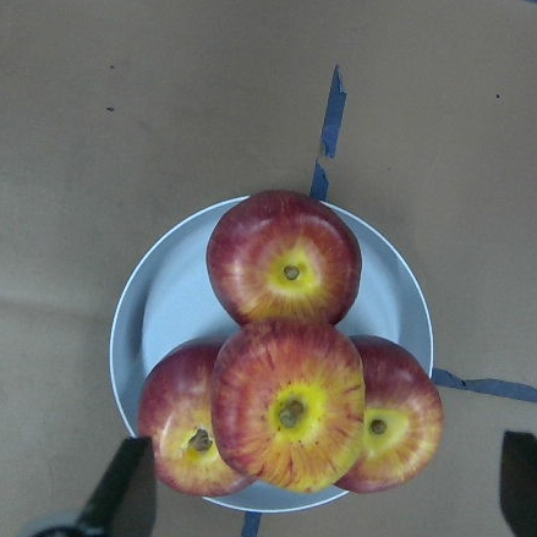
left or right of the gripper, the streaky apple at <284, 258>? -> I'm going with left.
How far past the fingertips, in the pointing direction, is the streaky apple at <284, 258>? -> That'd be 4.3 inches.
In the wrist cam, what up/down offset separates the end effector's pointing axis from the streaky apple at <284, 258>? -> It's 1.6 inches up.
